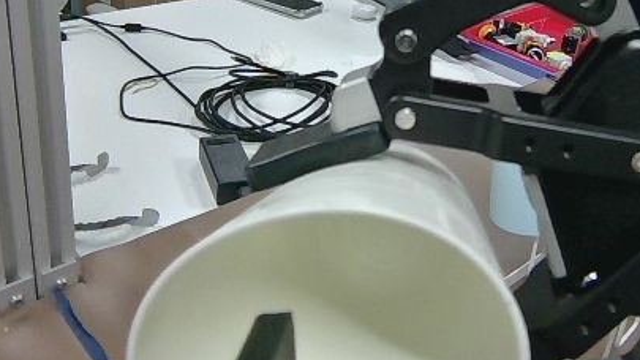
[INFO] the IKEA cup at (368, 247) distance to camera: 17 cm
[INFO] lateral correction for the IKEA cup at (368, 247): Left
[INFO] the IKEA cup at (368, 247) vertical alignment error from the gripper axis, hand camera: 2 cm up
